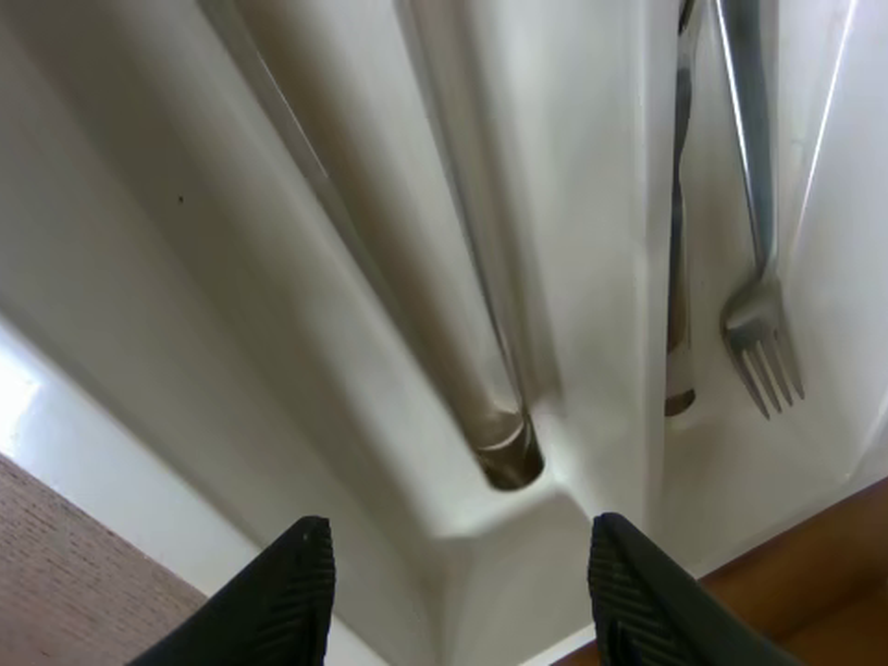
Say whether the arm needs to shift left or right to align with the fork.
right

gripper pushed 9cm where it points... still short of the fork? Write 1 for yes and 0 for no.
1

